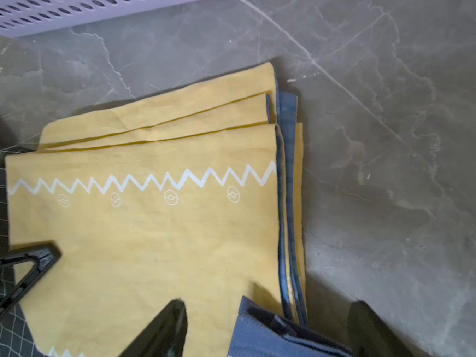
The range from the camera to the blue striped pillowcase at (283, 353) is 138 mm.
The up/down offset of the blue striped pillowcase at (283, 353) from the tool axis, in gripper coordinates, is 59 mm down.
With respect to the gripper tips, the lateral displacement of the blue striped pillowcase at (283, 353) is 11 mm to the right.
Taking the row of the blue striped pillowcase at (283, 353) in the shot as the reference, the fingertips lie above it.
